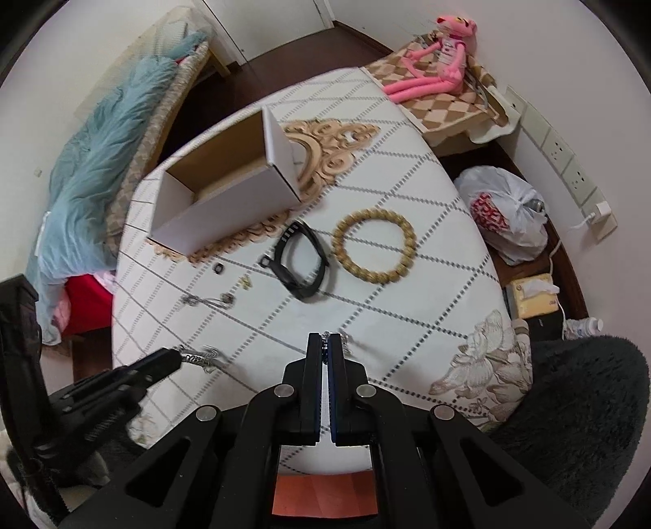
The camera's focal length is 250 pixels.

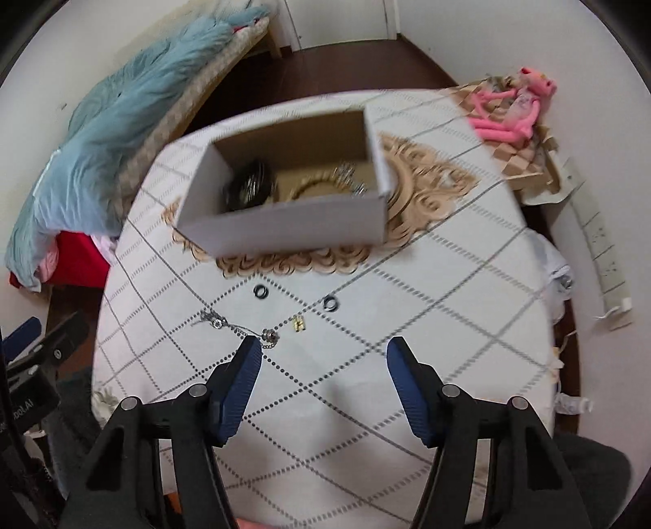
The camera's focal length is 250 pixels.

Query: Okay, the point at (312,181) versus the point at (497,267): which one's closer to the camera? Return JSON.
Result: {"value": "point at (497,267)"}
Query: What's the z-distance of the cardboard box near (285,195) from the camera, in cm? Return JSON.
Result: {"value_cm": 26.5}
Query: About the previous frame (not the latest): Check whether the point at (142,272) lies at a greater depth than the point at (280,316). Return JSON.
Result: {"value": true}
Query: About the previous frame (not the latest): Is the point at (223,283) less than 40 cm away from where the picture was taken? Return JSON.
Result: {"value": true}
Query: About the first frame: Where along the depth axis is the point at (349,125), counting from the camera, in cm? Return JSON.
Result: {"value_cm": 28.9}
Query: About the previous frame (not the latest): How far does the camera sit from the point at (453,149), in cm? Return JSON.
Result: {"value_cm": 58.1}
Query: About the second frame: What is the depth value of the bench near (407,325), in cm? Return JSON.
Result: {"value_cm": 19.3}
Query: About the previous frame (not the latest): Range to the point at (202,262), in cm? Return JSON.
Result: {"value_cm": 29.5}
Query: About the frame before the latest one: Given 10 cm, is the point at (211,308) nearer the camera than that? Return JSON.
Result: {"value": false}
